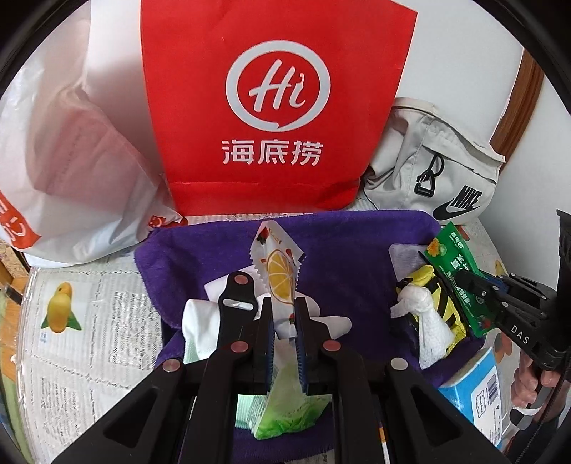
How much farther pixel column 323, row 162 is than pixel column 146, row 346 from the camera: 2 in.
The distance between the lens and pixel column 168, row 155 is 7 in.
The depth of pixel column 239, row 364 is 3 in.
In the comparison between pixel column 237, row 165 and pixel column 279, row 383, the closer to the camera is pixel column 279, row 383.
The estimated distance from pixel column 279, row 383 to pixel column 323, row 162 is 8 in.
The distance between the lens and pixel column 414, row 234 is 10 in.
